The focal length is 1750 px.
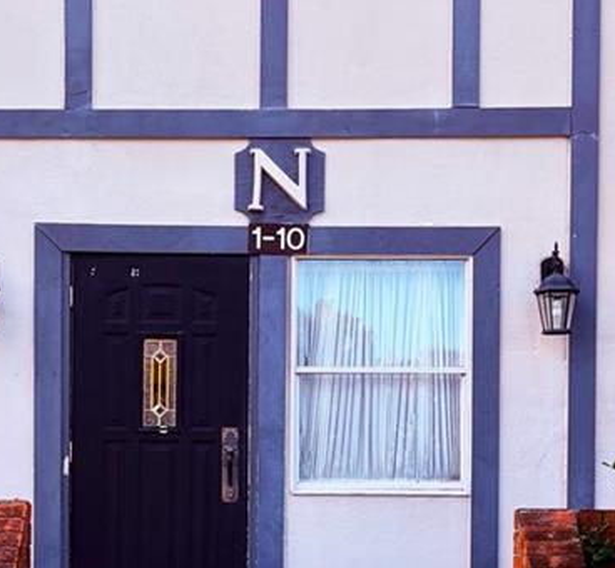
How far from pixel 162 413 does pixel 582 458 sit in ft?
6.45

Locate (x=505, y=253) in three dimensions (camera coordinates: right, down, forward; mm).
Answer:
(923, -143, 8219)

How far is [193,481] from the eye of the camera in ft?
26.7

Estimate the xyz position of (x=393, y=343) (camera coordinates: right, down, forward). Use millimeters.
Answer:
(405, 280, 8257)

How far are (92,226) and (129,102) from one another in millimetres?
605

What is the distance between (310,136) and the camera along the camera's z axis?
324 inches

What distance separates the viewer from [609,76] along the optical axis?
8289mm

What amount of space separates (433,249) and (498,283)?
1.12 ft

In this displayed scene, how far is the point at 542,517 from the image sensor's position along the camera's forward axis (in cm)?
646

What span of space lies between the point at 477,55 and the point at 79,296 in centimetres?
218

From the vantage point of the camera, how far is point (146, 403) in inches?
322

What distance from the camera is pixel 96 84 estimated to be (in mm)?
8210

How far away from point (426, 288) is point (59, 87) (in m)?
1.97

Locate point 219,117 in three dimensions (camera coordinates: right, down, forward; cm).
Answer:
(-41, -78, 820)

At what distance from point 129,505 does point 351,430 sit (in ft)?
3.60

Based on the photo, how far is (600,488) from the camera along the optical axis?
8174 mm

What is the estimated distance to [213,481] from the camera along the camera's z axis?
813cm

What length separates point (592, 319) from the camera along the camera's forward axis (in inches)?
323
